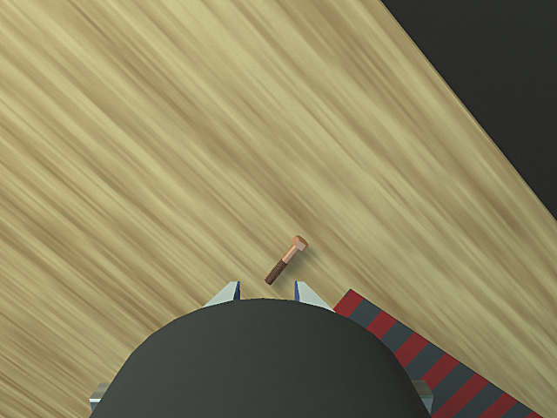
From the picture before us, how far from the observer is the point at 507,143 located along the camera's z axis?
85.2 centimetres

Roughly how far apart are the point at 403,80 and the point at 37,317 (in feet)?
0.91

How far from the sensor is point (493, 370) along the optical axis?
0.703 ft

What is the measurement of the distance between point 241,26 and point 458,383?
0.27m

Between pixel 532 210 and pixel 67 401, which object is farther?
pixel 67 401

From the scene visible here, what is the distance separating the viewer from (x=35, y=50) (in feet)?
0.54

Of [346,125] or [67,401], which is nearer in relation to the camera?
[346,125]

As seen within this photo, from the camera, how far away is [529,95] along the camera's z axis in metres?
0.65

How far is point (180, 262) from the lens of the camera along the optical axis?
195mm

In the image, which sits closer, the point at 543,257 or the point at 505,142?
the point at 543,257

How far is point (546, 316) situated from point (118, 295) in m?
0.29

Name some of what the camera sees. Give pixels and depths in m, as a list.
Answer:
- bolt (286, 259): 0.186 m

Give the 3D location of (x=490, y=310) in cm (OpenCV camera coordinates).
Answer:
(14.3, 6.8, 20.3)

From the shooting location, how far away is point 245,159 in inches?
7.07

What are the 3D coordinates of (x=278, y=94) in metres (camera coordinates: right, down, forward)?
(0.000, -0.065, 0.171)

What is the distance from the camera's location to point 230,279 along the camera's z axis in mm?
198

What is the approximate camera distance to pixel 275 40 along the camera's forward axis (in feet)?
0.54

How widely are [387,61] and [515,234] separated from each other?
0.14m
